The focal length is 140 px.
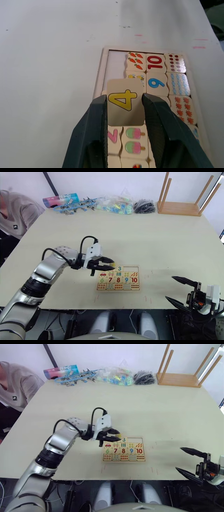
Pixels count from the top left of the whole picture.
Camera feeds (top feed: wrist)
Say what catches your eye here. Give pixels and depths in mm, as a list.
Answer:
- number tile (126, 106): 96 mm

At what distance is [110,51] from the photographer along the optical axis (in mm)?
216

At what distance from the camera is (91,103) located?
0.084 meters

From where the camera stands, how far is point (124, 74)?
7.51 inches

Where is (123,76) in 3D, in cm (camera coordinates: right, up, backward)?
(1.5, 1.0, -18.9)

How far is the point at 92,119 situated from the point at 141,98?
0.042 metres

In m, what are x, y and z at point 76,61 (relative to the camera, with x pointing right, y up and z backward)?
(-0.054, 0.033, -0.205)

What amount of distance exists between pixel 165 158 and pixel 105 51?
0.579 ft

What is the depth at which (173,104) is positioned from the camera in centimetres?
16.5

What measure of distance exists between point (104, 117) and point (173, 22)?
258mm

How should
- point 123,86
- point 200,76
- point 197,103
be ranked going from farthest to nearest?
point 200,76
point 197,103
point 123,86

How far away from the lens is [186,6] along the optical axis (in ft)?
0.937

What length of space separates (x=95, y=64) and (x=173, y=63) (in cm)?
11.3

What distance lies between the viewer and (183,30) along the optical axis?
9.69 inches

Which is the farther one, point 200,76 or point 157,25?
point 157,25

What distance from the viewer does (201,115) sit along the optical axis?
0.529ft

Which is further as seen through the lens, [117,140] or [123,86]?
[117,140]

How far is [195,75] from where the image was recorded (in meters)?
0.194
